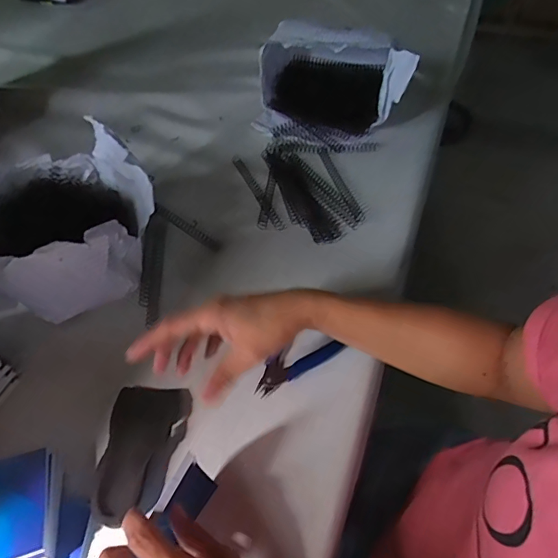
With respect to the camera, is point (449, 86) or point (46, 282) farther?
point (449, 86)

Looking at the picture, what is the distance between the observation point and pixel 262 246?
553mm

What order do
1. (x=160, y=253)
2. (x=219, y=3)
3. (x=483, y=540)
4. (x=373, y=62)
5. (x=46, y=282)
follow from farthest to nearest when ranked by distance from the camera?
(x=219, y=3), (x=373, y=62), (x=160, y=253), (x=46, y=282), (x=483, y=540)

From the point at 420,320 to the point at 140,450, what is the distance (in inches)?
10.56

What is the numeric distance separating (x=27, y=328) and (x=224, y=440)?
0.261m

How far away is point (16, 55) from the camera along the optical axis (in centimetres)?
91.7

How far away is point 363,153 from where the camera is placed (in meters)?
0.644

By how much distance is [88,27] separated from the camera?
41.63 inches

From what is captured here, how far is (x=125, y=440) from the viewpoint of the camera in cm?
39.7

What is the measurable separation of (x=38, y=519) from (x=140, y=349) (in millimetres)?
155

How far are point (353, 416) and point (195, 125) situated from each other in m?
0.530

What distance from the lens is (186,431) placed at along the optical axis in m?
0.421

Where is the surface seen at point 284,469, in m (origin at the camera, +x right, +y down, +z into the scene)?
(0.005, 0.170, 0.397)

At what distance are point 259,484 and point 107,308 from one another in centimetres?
26.5

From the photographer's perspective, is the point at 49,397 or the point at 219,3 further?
the point at 219,3

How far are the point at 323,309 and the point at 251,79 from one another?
54.9 cm

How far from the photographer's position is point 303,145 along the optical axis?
0.652 metres

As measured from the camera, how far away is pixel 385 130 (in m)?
0.664

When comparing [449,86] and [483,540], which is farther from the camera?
[449,86]

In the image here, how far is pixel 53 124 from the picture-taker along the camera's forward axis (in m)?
0.716

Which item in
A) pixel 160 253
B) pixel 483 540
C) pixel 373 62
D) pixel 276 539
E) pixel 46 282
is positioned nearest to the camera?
pixel 483 540

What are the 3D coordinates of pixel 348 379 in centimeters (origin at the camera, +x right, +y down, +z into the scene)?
(6.5, 9.4, 41.7)

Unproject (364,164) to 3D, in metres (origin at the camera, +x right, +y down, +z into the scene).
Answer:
(0.120, -0.160, 0.623)
